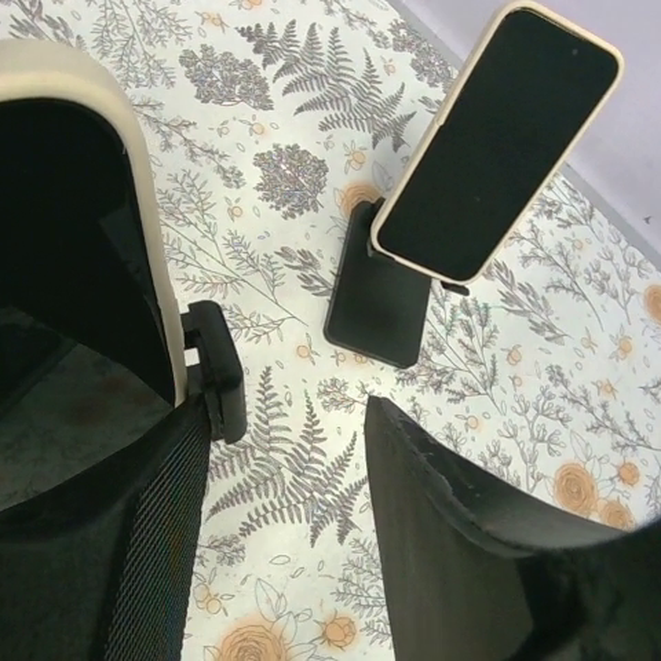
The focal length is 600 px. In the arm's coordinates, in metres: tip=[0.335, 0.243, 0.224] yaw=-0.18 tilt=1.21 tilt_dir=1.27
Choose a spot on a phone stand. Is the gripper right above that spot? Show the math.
Phone stand: pixel (378, 310)
Spot straight below the gripper: (173, 480)
Error right in the picture ≈ 0.134 m
Error up in the picture ≈ 0.120 m
Picture right, in the arm's axes = (cos(yaw), sin(yaw)) = (cos(-0.18), sin(-0.18)) = (0.984, -0.179)
Picture up, in the arm's axes = (-sin(yaw), cos(yaw)) = (0.179, 0.984)
Move = error right · picture right + error up · picture up = 0.134 · (0.984, -0.179) + 0.120 · (0.179, 0.984) = (0.153, 0.094) m
New position = tip + move = (0.335, 0.243) + (0.153, 0.094) = (0.488, 0.337) m
Distance to move = √(0.153² + 0.094²) = 0.180 m
Lined up (within 0.02 m)? 0.180 ≥ 0.02, so no
